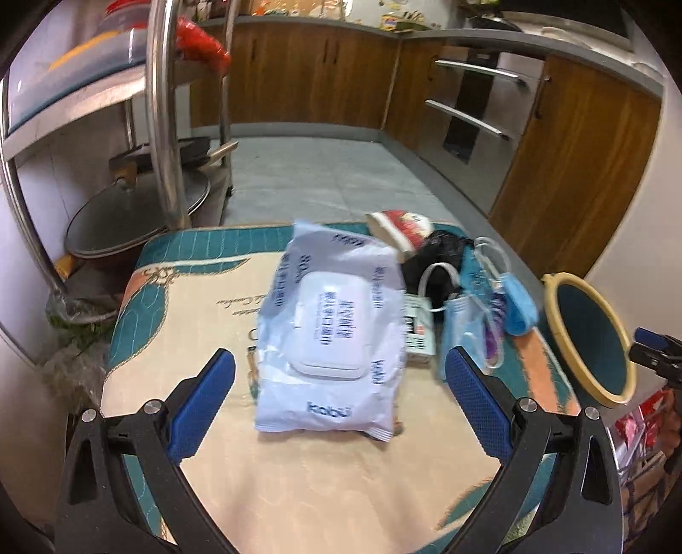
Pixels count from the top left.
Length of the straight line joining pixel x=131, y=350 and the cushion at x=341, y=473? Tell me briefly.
Looks like 21.3 cm.

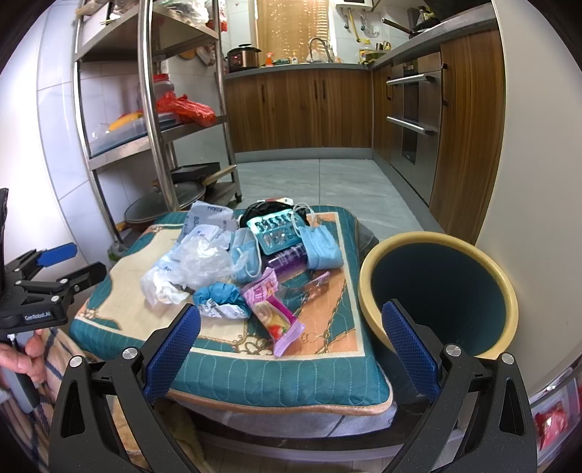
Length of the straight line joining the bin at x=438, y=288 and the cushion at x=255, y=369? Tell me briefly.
Looks like 35.9 cm.

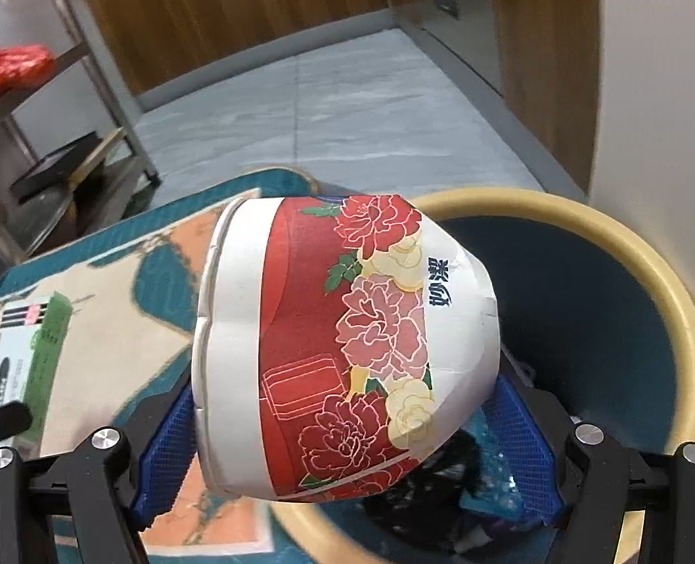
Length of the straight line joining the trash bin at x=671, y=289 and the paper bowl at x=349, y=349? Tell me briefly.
Looks like 19.2 cm.

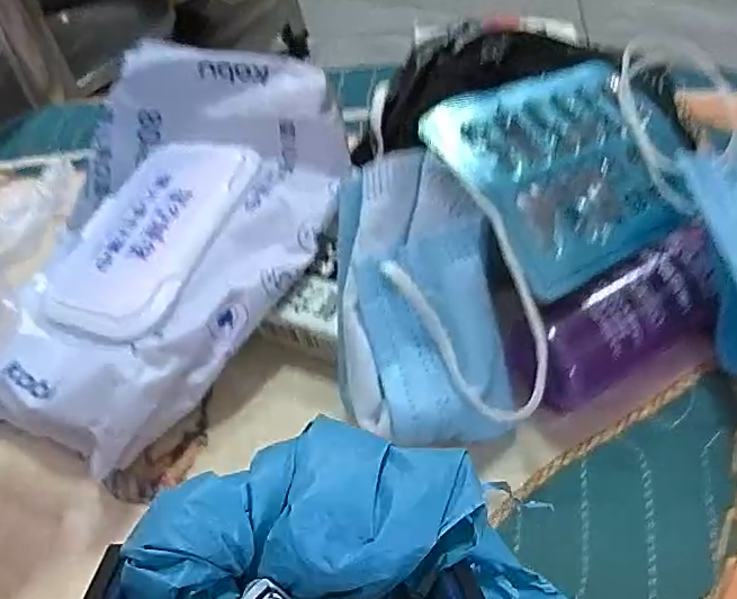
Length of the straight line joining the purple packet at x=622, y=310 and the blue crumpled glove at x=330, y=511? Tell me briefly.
Looks like 12.8 cm.

